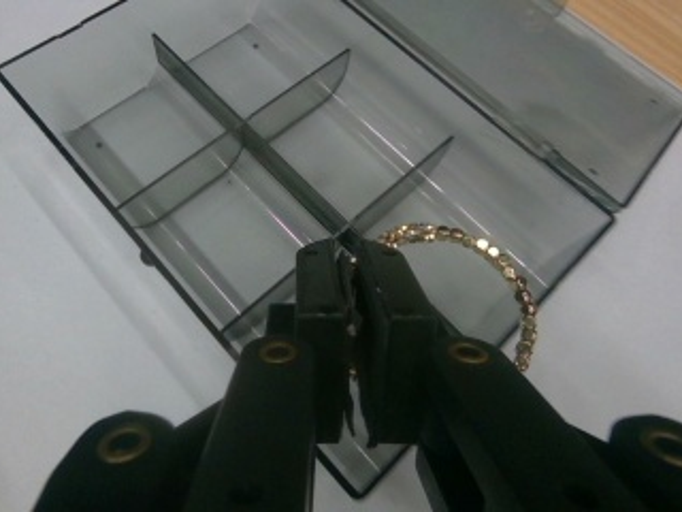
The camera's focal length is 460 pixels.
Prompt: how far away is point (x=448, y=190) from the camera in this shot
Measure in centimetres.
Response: Roughly 21 centimetres from the viewpoint.

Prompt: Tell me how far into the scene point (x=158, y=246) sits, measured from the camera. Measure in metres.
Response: I'd say 0.18 metres.

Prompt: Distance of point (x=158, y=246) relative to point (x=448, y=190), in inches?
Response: roughly 5 inches

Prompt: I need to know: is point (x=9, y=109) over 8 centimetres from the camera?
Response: Yes.

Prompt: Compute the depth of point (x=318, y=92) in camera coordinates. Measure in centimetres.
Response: Roughly 21 centimetres from the viewpoint.

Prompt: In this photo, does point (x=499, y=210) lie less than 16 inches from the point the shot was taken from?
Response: Yes.

